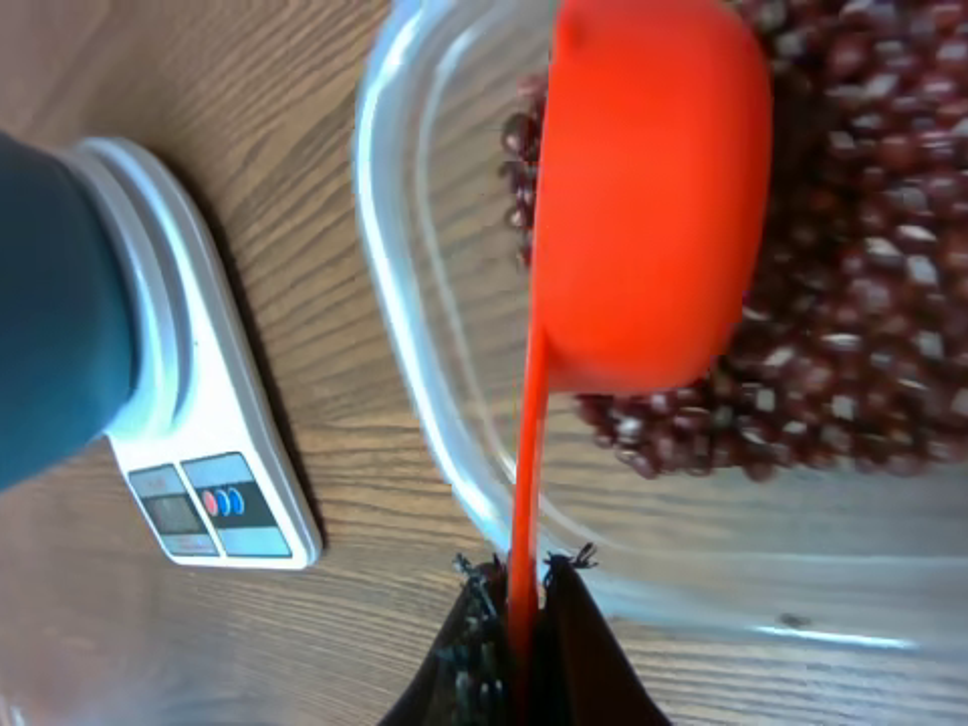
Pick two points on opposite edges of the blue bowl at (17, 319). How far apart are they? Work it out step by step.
True size ≈ 13.2 cm
Opposite edges: (19, 144), (19, 480)
Apparent size = 480 - 144 = 336 px
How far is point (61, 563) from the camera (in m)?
0.574
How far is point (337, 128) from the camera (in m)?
0.233
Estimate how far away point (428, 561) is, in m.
0.262
